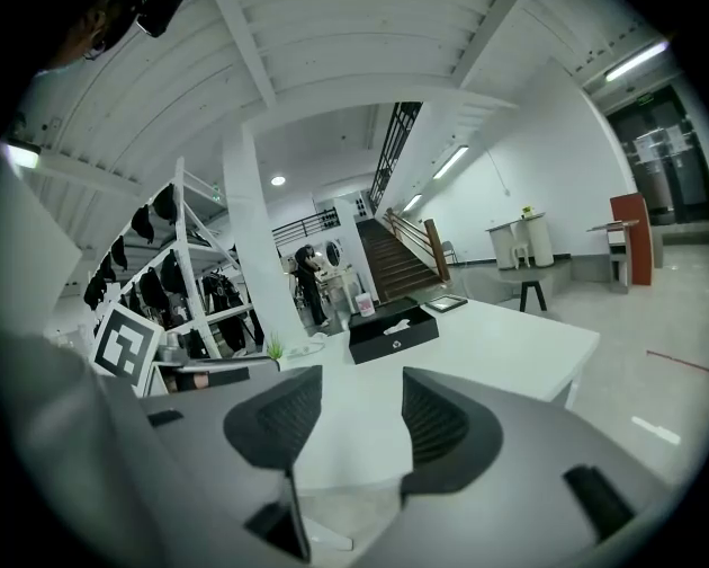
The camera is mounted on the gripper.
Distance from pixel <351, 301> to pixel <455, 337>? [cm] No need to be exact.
approximately 285 centimeters
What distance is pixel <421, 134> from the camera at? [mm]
approximately 2281 millimeters
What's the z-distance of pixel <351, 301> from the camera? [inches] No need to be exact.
approximately 126 inches
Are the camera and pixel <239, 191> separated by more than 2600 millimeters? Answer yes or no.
no
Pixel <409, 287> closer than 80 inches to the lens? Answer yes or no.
no
